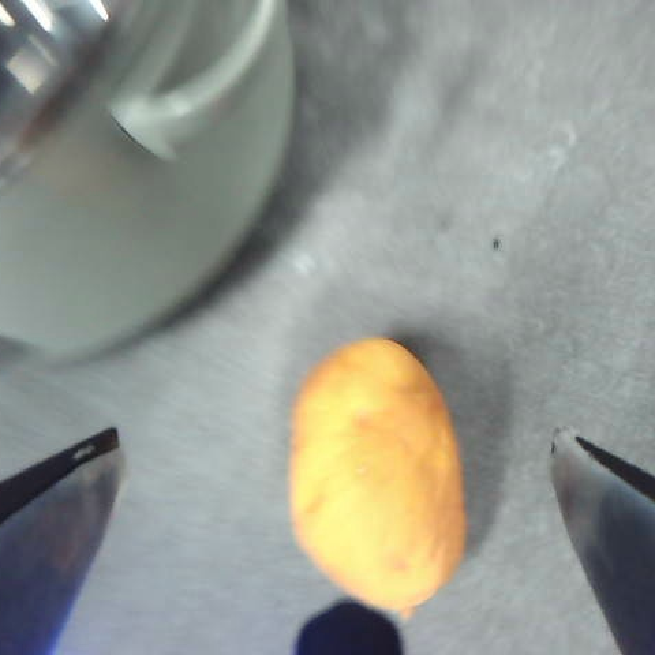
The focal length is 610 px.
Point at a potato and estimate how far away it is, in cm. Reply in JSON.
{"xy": [375, 471], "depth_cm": 20.3}
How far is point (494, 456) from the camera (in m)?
0.249
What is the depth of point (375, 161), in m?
0.292
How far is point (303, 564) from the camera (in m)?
0.258
